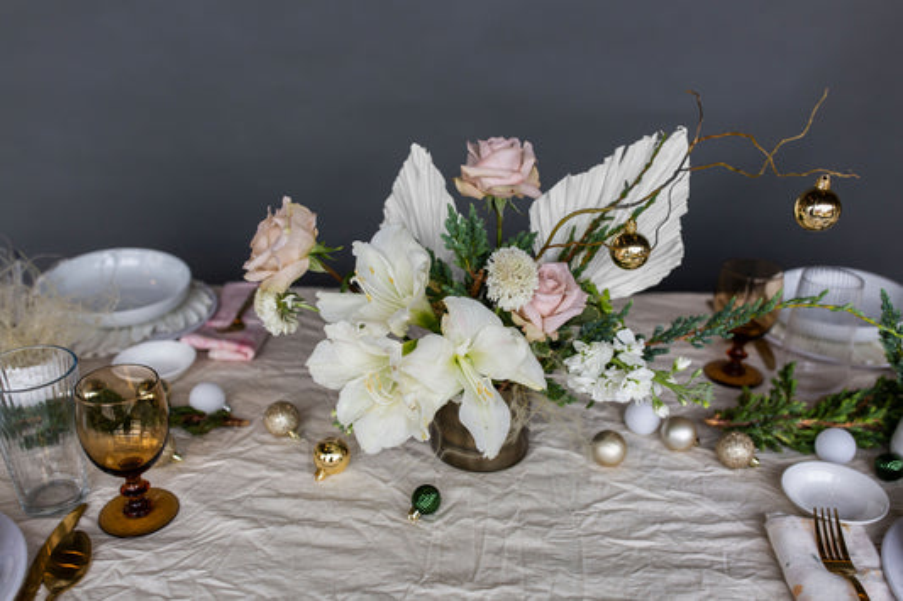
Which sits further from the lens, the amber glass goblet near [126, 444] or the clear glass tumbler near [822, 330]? clear glass tumbler
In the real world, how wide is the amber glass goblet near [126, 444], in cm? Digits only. 7.1
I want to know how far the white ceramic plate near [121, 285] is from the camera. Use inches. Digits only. 45.5
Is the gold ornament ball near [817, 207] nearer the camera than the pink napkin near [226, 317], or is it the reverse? gold ornament ball
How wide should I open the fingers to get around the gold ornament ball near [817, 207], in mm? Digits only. 38
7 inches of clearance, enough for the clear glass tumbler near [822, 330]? yes
